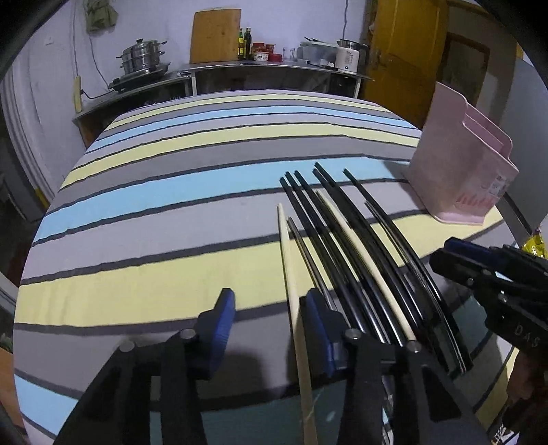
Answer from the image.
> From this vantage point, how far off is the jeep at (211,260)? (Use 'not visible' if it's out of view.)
not visible
> Camera distance of pixel (245,96)?
I'd say 39.2 cm.
> distance from camera to the table at (171,205)? (Use 'not visible' if it's out of view.)
17.2 cm or so.
> how far away is pixel (368,202) from the camera in this shot
The camera is 18.9 cm from pixel (368,202).
> Quick check: how far is pixel (174,234) from the wooden chopstick at (291,281)? (Use 'not visible' if it's out of view.)
Approximately 9.6 cm.
> Any chopsticks in view? Answer yes or no.
Yes
